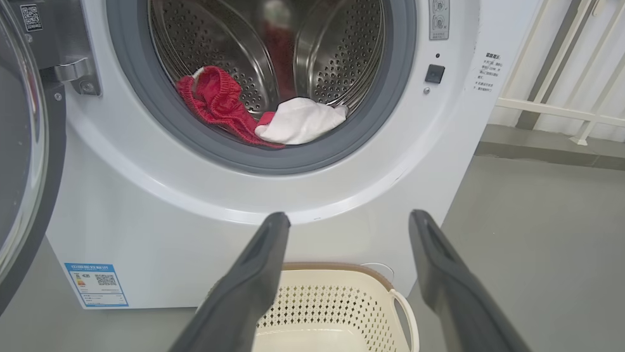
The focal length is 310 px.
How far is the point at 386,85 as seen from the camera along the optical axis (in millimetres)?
376

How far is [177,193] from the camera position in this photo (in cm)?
43.8

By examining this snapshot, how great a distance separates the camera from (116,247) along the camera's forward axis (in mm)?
469

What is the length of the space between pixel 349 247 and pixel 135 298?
363 mm

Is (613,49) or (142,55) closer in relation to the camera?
(142,55)

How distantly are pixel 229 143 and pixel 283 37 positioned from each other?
333 mm

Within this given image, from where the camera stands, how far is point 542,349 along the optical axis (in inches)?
21.59

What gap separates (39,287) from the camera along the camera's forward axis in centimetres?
58.5

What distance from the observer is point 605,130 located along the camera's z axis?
1252 mm

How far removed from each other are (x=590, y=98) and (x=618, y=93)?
0.117 meters

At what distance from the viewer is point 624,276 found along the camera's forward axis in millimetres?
721

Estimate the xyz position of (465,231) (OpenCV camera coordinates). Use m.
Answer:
(0.428, 0.156, 0.830)

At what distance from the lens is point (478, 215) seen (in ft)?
2.912

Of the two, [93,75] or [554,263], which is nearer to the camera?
[93,75]

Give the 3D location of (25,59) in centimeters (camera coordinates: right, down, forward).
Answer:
(-18.1, -7.4, 20.4)

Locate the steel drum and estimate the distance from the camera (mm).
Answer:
(271,30), 648 mm

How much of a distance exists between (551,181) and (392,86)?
3.561 feet

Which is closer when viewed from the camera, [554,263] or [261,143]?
[261,143]
